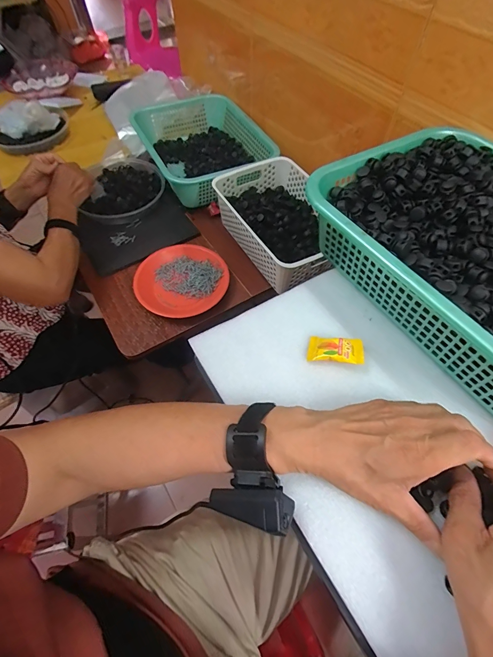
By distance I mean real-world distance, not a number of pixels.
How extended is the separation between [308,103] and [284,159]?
336 mm

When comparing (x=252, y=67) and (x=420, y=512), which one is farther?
(x=252, y=67)

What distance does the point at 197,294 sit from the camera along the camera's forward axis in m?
0.707

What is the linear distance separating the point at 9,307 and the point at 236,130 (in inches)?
32.02

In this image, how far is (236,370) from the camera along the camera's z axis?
0.377 meters

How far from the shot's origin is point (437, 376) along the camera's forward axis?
1.208 feet

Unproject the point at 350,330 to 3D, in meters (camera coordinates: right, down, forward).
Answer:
(0.127, 0.003, 0.402)

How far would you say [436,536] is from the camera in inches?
10.35

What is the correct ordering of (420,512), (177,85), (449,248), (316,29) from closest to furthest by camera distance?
(420,512) < (449,248) < (316,29) < (177,85)

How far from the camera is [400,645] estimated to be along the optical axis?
24.7cm

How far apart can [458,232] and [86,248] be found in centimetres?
70.0

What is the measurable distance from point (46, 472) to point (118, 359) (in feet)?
1.910

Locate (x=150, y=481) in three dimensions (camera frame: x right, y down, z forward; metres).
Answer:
(-0.089, 0.142, 0.305)

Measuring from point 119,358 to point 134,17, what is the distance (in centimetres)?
210.2

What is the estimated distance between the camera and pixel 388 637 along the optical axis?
25.1cm

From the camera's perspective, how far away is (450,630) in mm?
249

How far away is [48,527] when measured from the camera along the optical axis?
26.70 inches

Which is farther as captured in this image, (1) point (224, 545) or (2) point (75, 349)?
(2) point (75, 349)

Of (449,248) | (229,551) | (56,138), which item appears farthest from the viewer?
(56,138)

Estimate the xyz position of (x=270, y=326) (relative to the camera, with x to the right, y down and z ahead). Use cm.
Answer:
(3.0, -0.3, 40.3)

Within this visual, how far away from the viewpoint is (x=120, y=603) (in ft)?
1.195

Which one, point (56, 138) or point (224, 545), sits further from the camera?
point (56, 138)

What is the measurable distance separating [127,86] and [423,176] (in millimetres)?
1179
